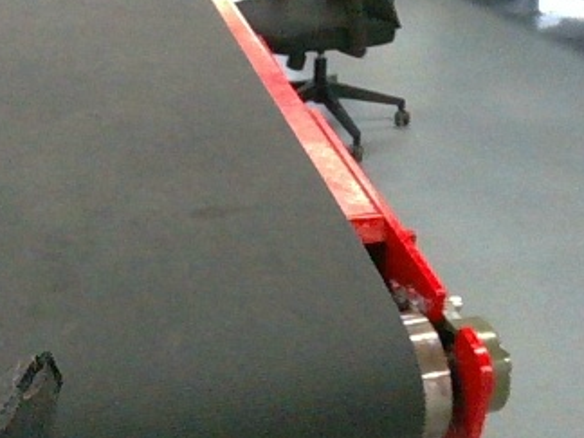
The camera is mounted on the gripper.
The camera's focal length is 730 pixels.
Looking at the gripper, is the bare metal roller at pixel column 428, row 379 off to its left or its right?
Going by the photo, right.

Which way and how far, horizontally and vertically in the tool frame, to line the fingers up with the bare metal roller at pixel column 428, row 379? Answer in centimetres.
The gripper should go 7.7 centimetres to the right and 23.7 centimetres down.

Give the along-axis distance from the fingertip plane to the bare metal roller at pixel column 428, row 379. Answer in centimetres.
I'd say 26.2 centimetres.

